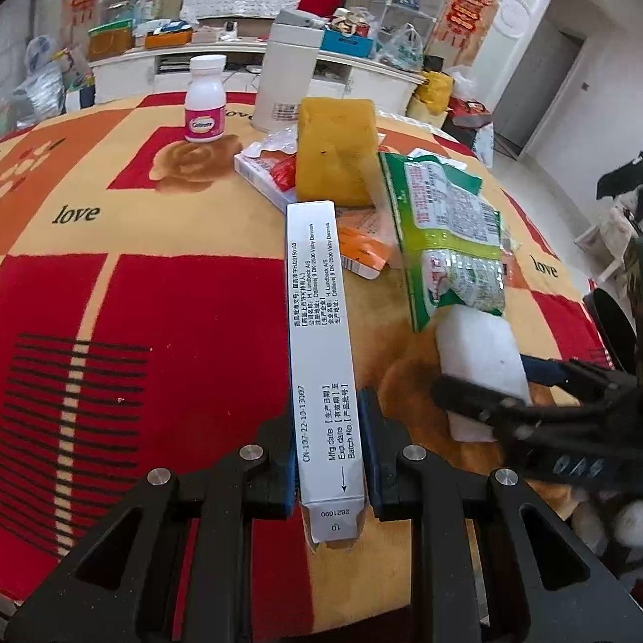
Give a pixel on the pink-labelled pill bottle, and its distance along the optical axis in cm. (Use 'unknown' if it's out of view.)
x=205, y=99, 24.7 centimetres
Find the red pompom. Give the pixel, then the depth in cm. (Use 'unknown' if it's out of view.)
unknown
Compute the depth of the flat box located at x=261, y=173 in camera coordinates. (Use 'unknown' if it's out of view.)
23.9 centimetres
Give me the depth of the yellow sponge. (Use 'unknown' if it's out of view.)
19.7 centimetres
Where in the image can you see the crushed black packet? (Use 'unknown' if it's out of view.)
unknown
